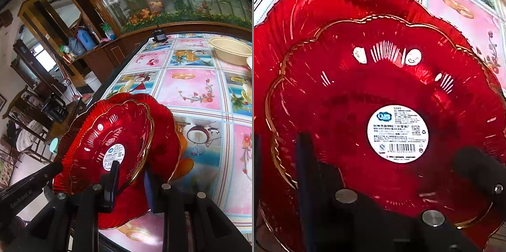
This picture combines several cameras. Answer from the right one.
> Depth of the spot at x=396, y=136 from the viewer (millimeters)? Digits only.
198
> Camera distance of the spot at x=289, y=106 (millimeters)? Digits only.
155
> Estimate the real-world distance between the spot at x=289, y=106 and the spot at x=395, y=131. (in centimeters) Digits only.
8
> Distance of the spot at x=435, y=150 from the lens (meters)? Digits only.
0.20
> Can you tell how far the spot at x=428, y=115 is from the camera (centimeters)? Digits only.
21
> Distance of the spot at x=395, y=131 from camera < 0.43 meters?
yep
